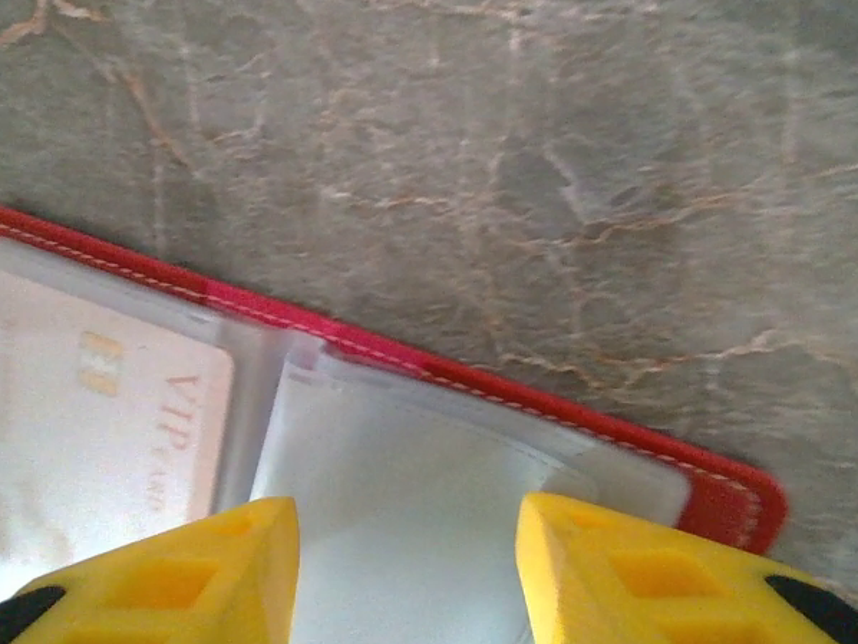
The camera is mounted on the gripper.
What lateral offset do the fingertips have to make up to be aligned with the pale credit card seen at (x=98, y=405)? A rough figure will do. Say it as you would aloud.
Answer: Fifty-nine millimetres to the left
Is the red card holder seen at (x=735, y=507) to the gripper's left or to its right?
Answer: Right
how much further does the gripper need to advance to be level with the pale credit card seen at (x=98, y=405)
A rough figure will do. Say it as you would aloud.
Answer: Nineteen millimetres
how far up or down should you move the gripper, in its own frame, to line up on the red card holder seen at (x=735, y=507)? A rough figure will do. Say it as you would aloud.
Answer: Seven millimetres up
